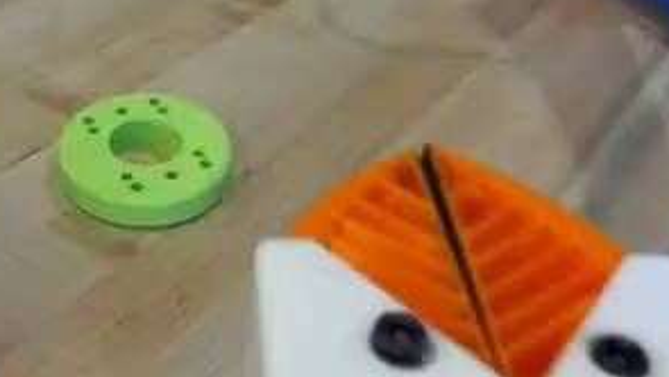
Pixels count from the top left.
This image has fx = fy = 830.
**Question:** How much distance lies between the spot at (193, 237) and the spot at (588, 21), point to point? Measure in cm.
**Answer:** Around 35.6 centimetres, point to point.

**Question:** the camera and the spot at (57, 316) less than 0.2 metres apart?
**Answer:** No

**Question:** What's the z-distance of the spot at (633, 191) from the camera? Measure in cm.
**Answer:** It's about 47.0 centimetres away.

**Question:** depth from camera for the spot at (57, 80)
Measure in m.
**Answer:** It's roughly 0.468 metres from the lens.

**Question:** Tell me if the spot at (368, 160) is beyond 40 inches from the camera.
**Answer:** No

